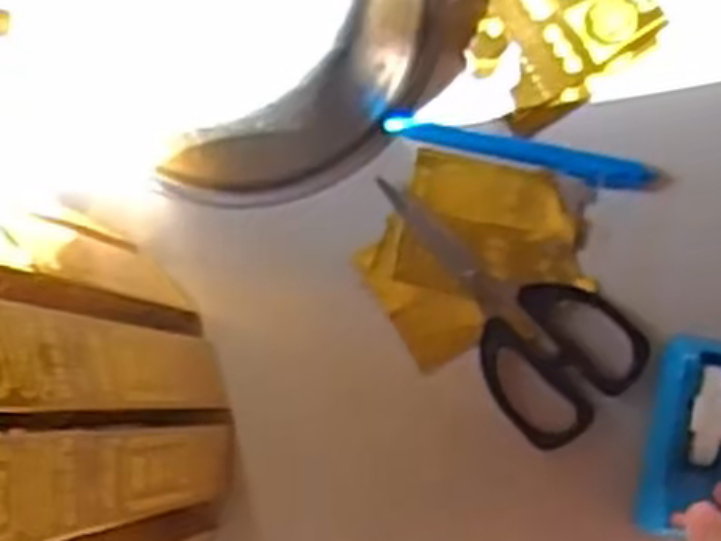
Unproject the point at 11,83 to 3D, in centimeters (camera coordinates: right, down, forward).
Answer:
(-22.3, -11.9, 78.1)

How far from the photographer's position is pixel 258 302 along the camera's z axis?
2.419 ft

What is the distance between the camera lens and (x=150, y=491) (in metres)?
0.592

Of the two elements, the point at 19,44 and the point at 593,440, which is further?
the point at 19,44

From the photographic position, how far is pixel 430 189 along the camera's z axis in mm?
722

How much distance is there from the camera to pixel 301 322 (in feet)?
2.406

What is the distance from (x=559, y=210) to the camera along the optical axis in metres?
0.706

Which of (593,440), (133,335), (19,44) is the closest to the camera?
(133,335)

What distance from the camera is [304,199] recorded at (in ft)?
2.411

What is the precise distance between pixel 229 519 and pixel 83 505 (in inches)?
9.47

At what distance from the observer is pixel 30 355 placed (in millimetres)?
471

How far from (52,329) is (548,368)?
0.319 metres

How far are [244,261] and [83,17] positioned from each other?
18.9cm

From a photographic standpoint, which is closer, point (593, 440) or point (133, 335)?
point (133, 335)

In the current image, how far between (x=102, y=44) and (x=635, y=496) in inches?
16.99

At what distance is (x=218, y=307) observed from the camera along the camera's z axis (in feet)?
2.438

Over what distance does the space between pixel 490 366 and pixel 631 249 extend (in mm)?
109

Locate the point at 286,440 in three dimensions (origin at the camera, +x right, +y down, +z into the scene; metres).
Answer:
(-0.045, 0.104, 0.733)

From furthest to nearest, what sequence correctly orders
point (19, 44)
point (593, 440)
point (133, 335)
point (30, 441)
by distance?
point (19, 44)
point (593, 440)
point (133, 335)
point (30, 441)

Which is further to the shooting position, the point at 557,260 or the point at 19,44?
the point at 19,44

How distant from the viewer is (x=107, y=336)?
562mm

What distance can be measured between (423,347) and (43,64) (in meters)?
0.304

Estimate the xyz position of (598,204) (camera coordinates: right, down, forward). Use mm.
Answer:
(142, -40, 717)
